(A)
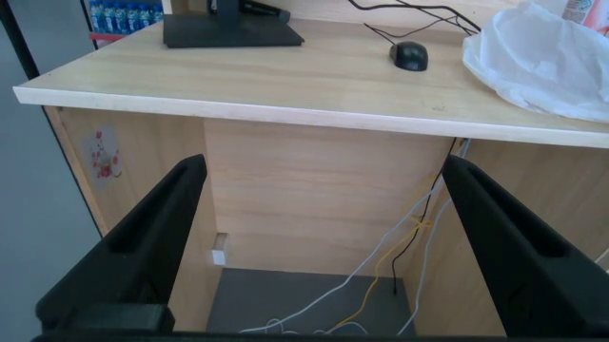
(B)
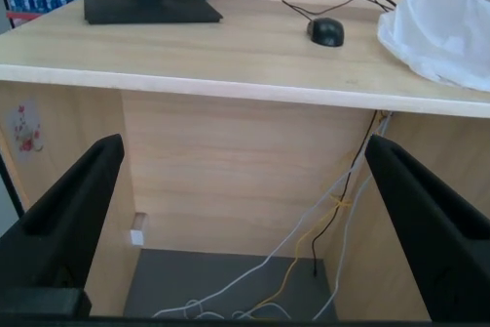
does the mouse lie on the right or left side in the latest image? right
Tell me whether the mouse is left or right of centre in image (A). right
